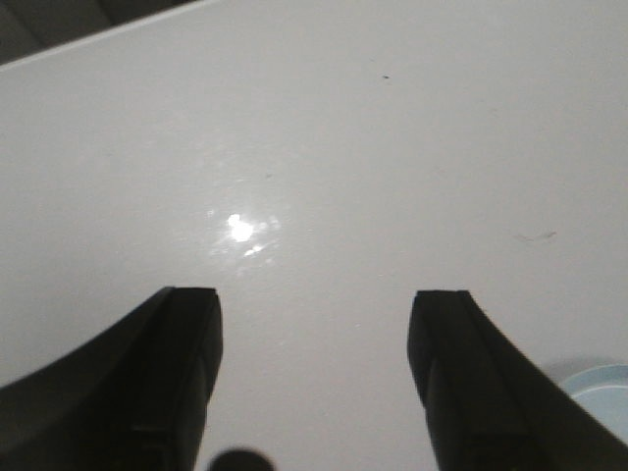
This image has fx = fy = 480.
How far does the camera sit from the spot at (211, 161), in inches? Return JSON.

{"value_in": 19.1}

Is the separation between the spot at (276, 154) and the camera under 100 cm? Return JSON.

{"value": true}

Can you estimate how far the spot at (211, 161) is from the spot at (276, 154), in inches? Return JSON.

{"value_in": 2.6}

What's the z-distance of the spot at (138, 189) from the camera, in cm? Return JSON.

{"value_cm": 48.0}

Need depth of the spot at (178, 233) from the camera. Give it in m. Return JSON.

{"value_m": 0.457}

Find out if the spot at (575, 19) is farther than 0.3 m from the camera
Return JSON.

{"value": true}

